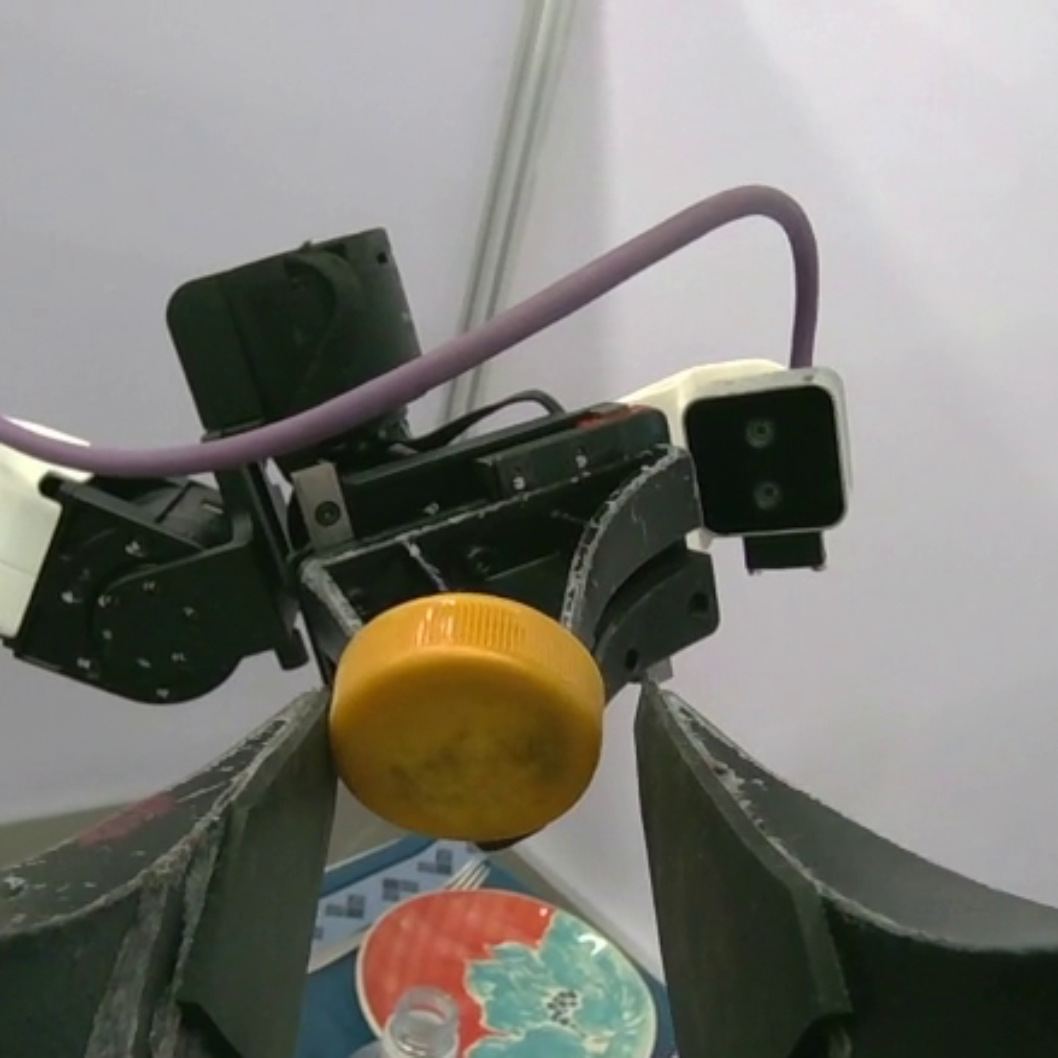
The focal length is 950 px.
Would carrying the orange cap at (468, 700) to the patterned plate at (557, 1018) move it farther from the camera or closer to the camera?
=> farther
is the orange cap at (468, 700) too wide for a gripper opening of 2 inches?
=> nope
